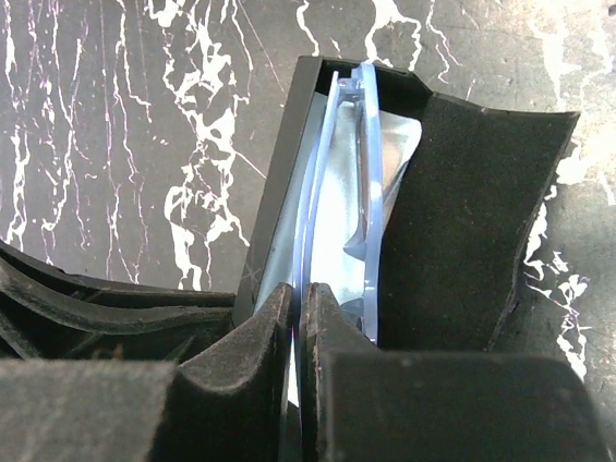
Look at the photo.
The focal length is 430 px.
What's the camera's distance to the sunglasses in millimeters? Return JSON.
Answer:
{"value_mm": 140}
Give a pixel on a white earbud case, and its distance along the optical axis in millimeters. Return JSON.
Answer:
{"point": null, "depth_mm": null}
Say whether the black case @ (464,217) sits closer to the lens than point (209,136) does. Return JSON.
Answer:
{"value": true}
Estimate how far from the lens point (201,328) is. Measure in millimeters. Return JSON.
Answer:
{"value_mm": 184}
